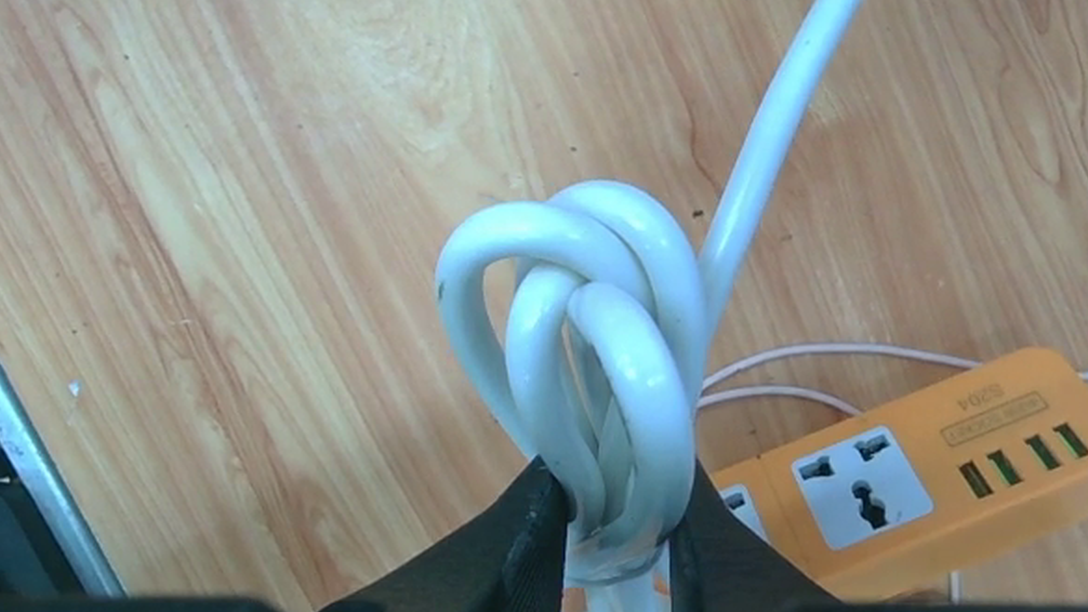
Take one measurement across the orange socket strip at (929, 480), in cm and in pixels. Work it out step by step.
Real size ≈ 5.5 cm
Edges: (897, 401), (964, 566)
Apparent size = sqrt((964 - 897)^2 + (566 - 401)^2) = 178 px
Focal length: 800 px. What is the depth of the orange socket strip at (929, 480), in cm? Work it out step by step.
Distance from the camera = focal length * real size / apparent size = 800 * 5.5 / 178 = 24.7 cm
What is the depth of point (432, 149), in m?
0.271
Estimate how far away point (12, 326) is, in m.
0.271
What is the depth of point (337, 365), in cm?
27.7
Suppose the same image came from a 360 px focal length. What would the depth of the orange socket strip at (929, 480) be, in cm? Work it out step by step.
Distance from the camera = focal length * real size / apparent size = 360 * 5.5 / 178 = 11.1 cm
